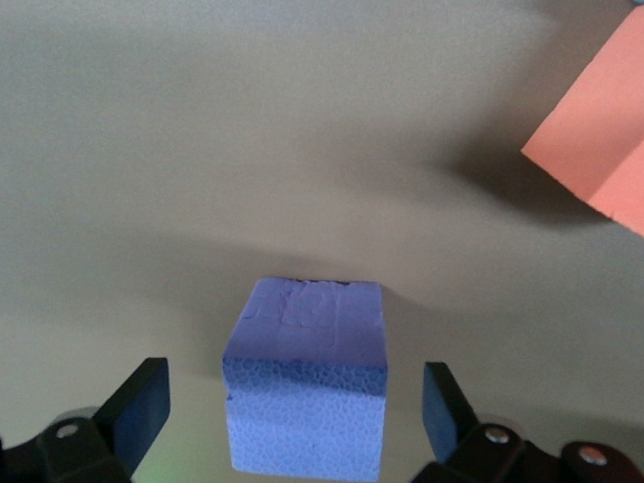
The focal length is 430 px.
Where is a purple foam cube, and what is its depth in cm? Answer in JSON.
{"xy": [306, 354], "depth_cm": 15.7}
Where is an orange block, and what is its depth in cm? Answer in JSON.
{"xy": [606, 142], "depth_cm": 12.9}
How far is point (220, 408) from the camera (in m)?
0.245
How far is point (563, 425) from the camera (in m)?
0.228
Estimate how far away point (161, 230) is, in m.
0.204
